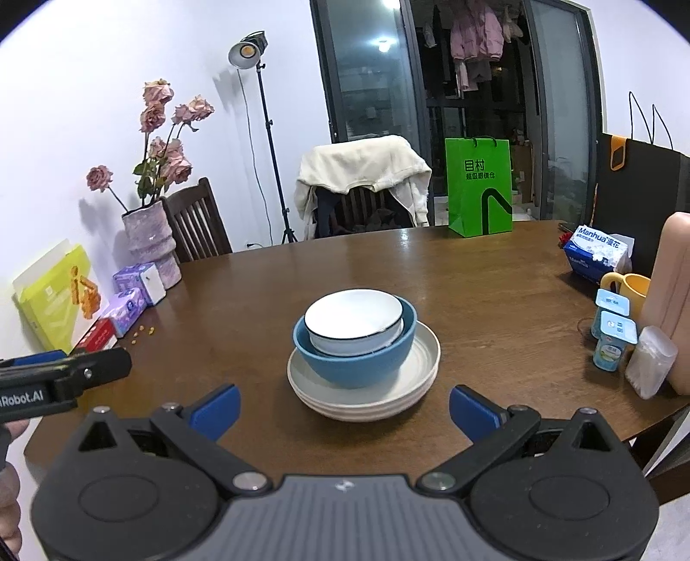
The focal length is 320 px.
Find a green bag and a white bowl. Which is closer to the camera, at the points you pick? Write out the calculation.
Green bag: at (479, 186), depth ≈ 76.5 cm
White bowl: at (354, 322), depth ≈ 35.5 cm
Compare the depths: 35.5 < 76.5
Closer: white bowl
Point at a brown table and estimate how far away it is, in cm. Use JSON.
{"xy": [475, 302], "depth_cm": 55.5}
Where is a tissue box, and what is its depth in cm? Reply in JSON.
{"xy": [597, 253], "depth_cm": 48.6}
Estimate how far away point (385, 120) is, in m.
1.97
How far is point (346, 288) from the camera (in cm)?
66.1
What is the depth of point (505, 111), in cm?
318.1
